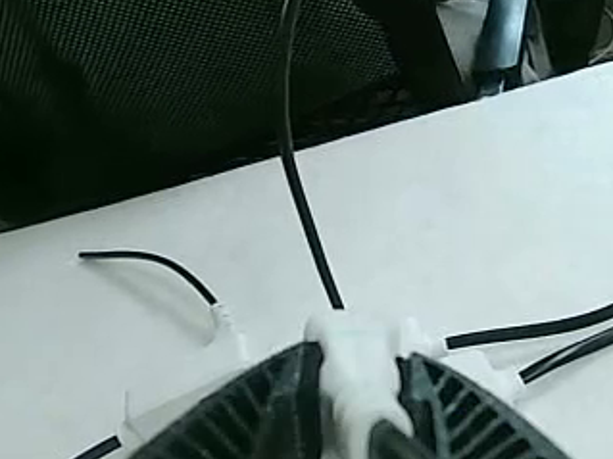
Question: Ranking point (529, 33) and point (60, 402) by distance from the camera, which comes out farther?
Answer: Point (529, 33)

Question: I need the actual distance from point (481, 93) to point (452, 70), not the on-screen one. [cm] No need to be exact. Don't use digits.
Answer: Four centimetres

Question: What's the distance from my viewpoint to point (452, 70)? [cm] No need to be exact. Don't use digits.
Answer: Sixty-two centimetres

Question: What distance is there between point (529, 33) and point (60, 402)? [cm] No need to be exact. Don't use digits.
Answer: Fifty-two centimetres

